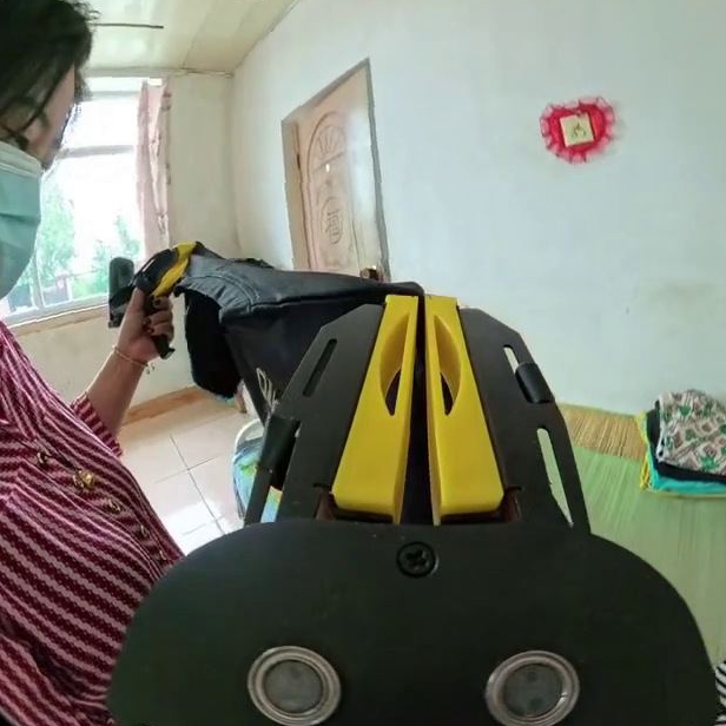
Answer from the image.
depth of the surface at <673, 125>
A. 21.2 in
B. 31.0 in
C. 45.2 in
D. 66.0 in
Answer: A. 21.2 in
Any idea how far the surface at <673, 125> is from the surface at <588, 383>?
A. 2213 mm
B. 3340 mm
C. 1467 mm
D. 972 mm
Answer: D. 972 mm
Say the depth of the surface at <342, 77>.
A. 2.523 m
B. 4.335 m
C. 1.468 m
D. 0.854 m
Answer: C. 1.468 m
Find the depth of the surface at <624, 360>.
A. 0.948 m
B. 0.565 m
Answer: A. 0.948 m
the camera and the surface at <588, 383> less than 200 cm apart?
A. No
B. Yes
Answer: B. Yes
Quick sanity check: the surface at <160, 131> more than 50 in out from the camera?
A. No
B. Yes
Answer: B. Yes
